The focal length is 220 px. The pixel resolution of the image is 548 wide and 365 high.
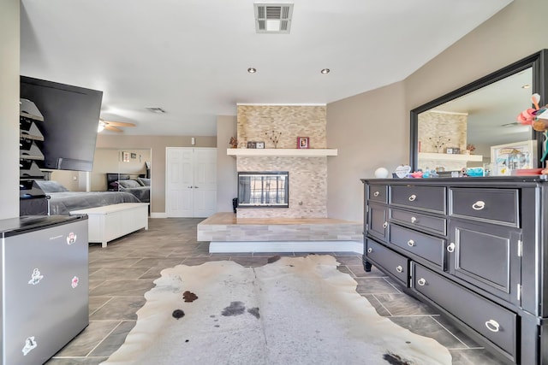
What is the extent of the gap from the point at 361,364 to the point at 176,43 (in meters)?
2.93

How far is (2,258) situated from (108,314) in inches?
38.5

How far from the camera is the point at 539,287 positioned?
3.32 ft

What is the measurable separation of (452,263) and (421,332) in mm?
527

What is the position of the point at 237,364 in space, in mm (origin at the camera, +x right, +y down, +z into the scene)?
(-199, 998, 1227)

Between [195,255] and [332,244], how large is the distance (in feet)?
6.60

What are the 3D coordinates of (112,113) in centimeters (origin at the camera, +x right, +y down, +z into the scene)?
(-332, -143, 461)

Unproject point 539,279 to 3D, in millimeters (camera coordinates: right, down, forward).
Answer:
(1196, 441, 1012)

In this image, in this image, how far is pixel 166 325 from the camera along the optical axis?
1.57m

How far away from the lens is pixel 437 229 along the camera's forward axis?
157cm

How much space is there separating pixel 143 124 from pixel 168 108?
1652 mm

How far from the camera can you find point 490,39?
69.8 inches

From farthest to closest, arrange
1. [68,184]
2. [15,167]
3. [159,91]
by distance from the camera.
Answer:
1. [68,184]
2. [159,91]
3. [15,167]

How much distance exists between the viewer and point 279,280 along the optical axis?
2318mm

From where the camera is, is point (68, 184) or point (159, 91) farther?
point (68, 184)

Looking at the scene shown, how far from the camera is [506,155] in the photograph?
5.17ft

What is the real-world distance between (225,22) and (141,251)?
10.3 feet

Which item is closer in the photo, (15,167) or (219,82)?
(15,167)

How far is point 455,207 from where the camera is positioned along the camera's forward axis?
1.44 metres

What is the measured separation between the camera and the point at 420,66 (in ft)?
8.46

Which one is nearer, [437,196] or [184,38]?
[437,196]

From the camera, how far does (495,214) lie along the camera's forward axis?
1.19 metres

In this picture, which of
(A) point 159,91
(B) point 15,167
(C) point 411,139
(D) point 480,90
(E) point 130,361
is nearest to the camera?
(E) point 130,361
